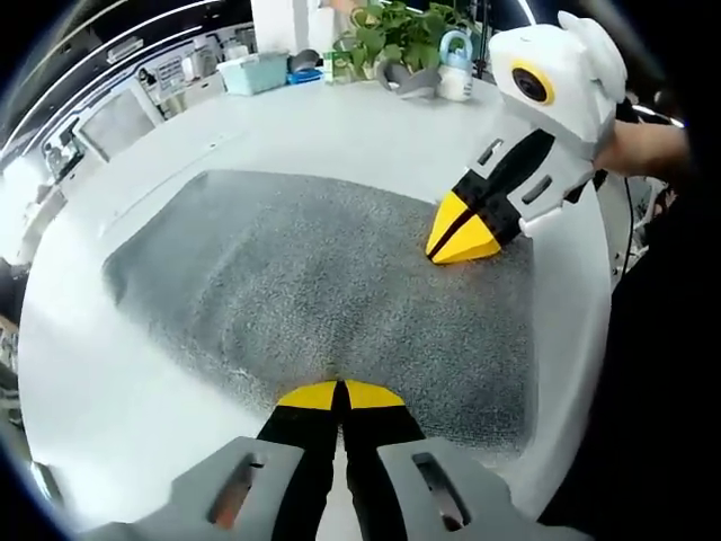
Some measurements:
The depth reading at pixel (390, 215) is 8 inches.
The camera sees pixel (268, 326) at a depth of 5 inches.
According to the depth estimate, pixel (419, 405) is 4 inches from the camera.
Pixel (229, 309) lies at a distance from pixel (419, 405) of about 5 inches.
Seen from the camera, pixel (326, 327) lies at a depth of 5 inches.
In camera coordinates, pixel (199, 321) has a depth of 6 inches.
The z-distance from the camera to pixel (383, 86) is 18 inches.
